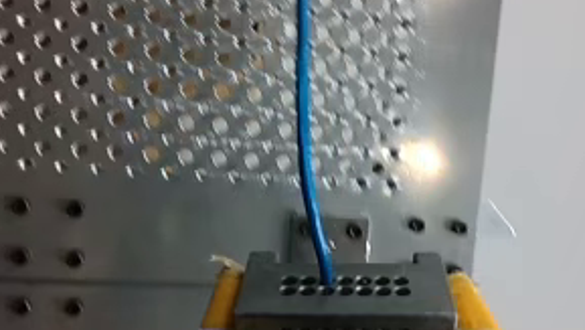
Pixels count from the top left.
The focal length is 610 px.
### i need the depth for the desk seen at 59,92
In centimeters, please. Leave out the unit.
36.9

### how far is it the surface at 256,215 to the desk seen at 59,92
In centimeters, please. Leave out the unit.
13.4

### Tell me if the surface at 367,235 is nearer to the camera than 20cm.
no

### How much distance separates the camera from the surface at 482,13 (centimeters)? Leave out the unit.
38.4

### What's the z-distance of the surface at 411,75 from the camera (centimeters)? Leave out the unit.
38.4

